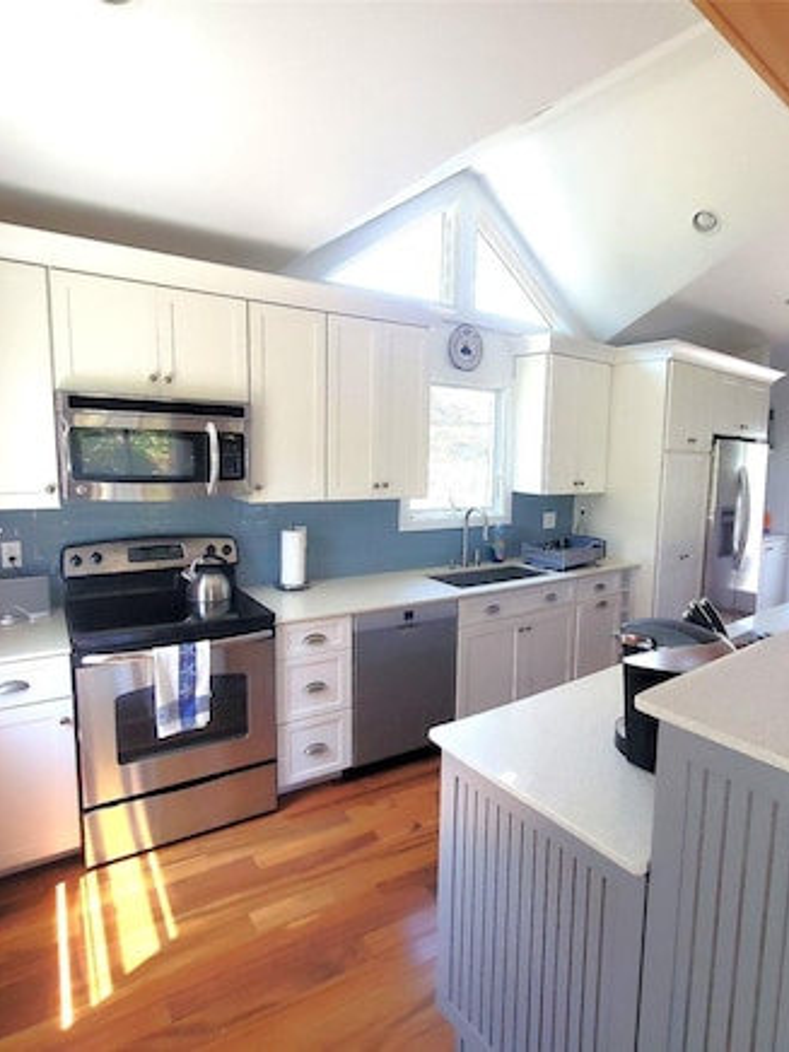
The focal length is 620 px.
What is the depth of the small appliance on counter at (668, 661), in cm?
138.7
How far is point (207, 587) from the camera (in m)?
2.623
